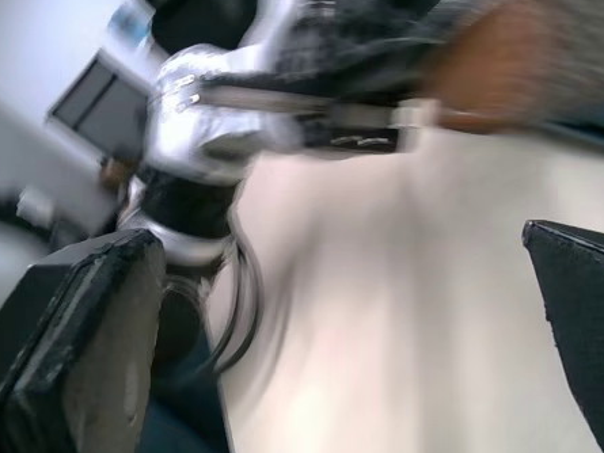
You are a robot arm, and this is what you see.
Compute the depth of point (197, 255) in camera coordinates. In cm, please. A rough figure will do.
33 cm.
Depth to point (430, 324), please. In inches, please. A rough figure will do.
10 in.
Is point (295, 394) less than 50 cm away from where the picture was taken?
Yes.
